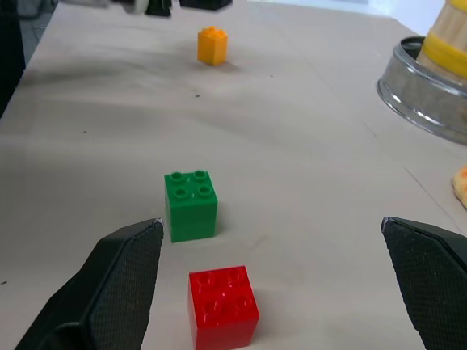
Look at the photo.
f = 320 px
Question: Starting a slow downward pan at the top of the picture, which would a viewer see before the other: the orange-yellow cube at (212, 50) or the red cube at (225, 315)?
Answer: The orange-yellow cube

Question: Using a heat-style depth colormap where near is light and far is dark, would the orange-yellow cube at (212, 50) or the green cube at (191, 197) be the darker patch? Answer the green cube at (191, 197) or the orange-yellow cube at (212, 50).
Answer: The orange-yellow cube

